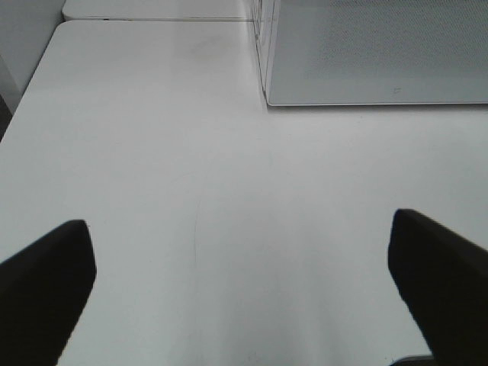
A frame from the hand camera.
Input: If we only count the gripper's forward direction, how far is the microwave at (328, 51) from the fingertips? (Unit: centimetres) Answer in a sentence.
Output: The approach depth from the fingertips to the microwave at (328, 51) is about 39.6 cm.
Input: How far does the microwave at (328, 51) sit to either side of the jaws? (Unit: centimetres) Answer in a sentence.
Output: Measured left/right from the fingertips, the microwave at (328, 51) sits 11.4 cm to the right.
